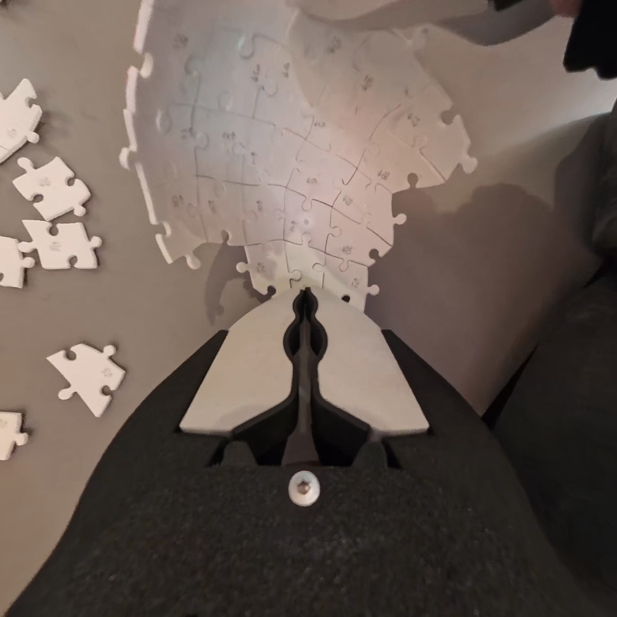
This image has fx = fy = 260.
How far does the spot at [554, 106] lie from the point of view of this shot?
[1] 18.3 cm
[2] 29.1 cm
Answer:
[1] 18.3 cm
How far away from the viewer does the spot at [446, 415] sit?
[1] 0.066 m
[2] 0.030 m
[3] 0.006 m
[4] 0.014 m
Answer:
[1] 0.066 m
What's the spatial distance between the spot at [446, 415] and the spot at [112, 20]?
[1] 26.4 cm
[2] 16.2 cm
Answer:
[1] 26.4 cm
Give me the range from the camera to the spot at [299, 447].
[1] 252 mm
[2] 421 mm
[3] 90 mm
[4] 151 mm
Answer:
[4] 151 mm
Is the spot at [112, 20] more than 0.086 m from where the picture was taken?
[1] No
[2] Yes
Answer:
[2] Yes
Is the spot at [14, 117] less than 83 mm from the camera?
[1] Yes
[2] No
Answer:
[2] No
